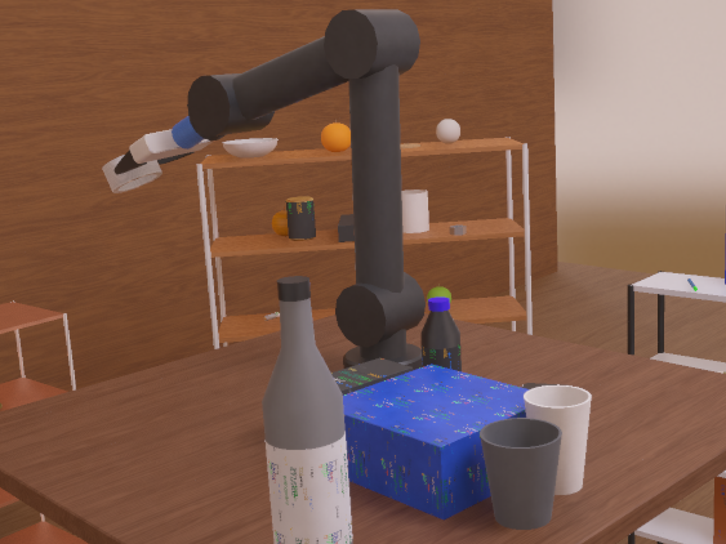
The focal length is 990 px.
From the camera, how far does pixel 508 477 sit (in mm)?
1026

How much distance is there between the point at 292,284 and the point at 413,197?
1.78 m

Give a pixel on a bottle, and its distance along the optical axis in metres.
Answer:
(306,450), 0.908 metres

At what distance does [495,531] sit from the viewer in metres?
1.04

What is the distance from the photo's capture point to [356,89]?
1.46 metres

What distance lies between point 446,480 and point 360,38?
66.1 cm

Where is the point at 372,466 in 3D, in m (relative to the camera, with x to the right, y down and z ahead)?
(0.011, 0.226, 1.153)

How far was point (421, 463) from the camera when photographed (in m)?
1.09

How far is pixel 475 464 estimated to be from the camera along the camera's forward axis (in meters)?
1.10

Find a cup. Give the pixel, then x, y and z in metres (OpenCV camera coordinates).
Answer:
(569, 427), at (0.228, 0.172, 1.092)

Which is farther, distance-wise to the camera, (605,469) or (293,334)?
(605,469)

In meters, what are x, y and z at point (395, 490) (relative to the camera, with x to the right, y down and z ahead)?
(0.037, 0.249, 1.130)

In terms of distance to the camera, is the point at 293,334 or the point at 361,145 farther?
the point at 361,145

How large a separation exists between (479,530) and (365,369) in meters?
0.39

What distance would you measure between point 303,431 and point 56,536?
6.442 ft

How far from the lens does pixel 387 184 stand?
1.48m

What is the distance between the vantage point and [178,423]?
1426 mm

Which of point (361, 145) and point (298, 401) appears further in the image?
point (361, 145)

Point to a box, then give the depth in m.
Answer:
(426, 436), 1.090 m

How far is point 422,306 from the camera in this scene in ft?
5.14
